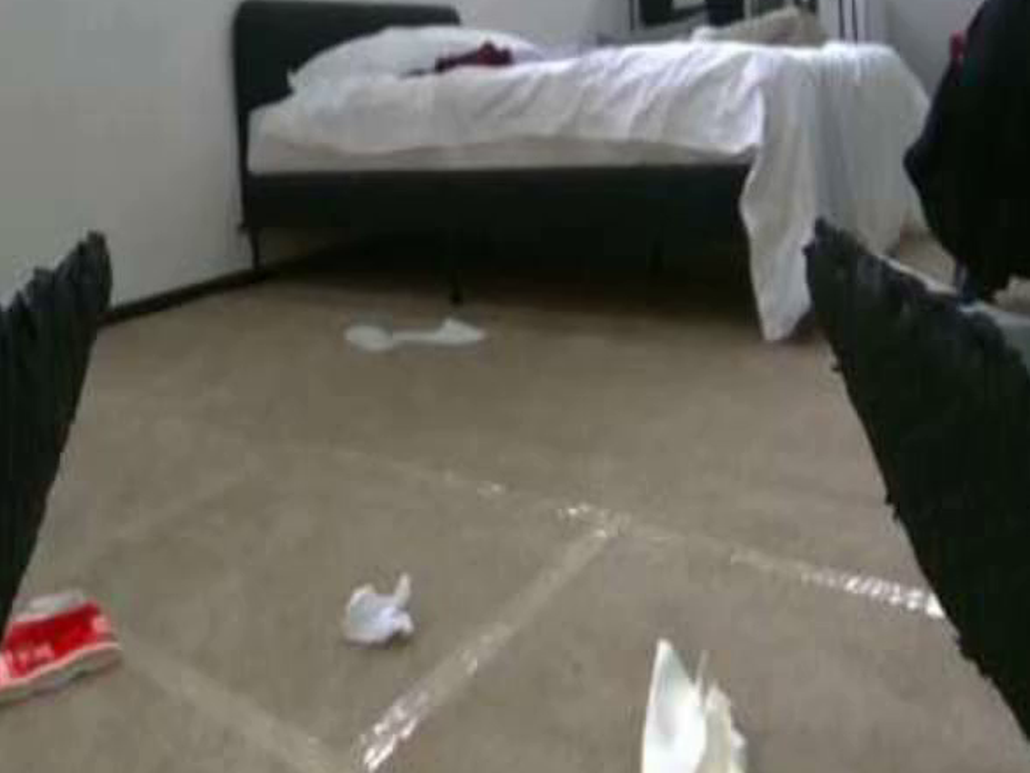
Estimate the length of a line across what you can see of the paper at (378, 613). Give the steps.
Actual span ≈ 8.4 cm
Edge pixels: (342, 623), (406, 606)
Span in pixels = √((406 - 342)² + (623 - 606)²) = 66 px
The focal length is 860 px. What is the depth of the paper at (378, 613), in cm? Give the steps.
Depth = focal length × actual span / span in pixels = 860 × 8.4 / 66 = 109.5 cm
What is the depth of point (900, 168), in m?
2.808
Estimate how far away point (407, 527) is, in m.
1.349
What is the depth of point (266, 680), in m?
1.022
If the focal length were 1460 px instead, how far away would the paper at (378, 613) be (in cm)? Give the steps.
Depth = focal length × actual span / span in pixels = 1460 × 8.4 / 66 = 185.8 cm
